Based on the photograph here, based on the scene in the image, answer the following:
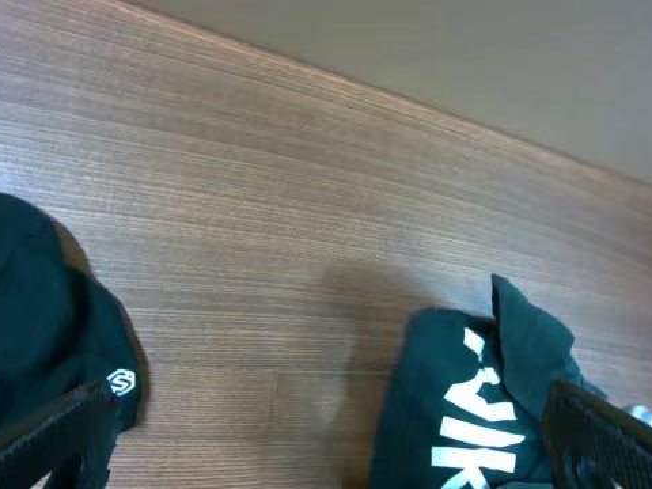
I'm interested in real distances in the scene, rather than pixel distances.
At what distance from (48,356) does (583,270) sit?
1.743ft

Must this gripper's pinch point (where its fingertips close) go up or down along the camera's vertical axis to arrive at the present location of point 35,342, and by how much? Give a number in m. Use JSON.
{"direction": "down", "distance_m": 0.025}

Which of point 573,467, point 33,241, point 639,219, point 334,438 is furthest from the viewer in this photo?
point 639,219

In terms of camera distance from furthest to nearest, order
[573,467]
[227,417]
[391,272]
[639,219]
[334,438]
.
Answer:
[639,219], [391,272], [334,438], [227,417], [573,467]

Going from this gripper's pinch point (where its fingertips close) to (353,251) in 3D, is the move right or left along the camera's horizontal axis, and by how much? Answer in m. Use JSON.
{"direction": "right", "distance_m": 0.025}

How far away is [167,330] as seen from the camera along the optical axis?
1.073ft

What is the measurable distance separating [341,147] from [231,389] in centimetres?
23.4

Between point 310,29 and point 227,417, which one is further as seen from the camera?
point 310,29

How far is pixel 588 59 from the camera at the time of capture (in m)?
0.374

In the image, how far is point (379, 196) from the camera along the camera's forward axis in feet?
1.385

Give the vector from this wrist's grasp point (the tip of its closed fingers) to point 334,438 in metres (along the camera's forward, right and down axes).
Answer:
(0.263, 0.007, 0.124)

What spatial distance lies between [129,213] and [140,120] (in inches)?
3.05

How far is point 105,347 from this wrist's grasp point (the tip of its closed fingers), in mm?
251

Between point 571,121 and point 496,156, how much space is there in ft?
0.278

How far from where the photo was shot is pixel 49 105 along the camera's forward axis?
0.328m

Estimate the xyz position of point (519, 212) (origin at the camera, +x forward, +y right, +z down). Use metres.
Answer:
(0.488, 0.217, -0.036)

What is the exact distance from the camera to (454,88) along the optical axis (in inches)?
17.19

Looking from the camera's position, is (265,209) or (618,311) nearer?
(265,209)

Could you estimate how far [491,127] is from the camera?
0.498m

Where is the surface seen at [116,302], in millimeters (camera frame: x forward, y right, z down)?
(317, -150, 41)

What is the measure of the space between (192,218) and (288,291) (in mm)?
98

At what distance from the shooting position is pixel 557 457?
8.8 cm

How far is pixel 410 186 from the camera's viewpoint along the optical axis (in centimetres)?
43.9

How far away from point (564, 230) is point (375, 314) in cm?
27.4

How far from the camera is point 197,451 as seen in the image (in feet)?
1.043

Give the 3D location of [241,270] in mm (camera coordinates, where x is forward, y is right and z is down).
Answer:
(357, -68, 21)

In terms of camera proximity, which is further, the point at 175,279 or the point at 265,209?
the point at 265,209
